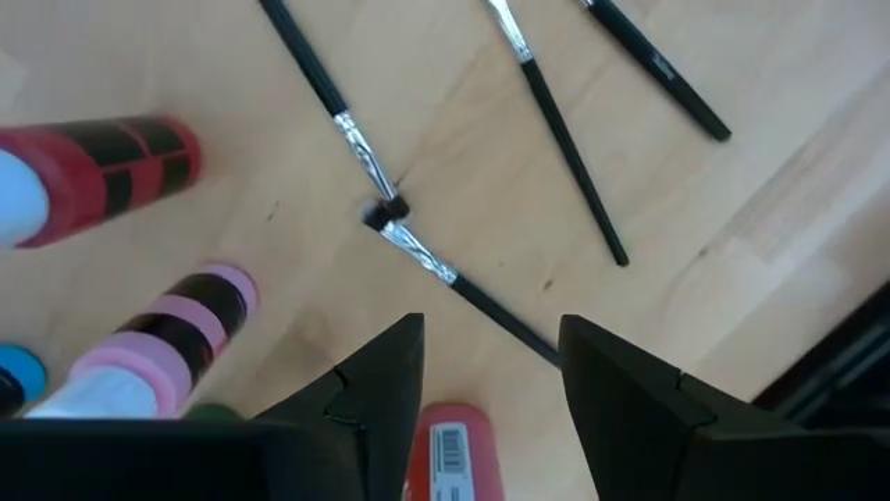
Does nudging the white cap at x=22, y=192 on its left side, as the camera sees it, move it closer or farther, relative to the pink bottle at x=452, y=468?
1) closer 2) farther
1)
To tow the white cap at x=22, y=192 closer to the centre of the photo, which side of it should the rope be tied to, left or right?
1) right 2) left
1)
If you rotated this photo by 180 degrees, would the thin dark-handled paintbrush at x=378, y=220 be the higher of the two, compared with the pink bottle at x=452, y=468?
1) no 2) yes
1)
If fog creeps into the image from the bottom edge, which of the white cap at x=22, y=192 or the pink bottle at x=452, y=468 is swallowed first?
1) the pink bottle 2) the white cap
1)
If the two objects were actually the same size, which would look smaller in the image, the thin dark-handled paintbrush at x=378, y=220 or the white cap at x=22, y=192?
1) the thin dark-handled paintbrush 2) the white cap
1)
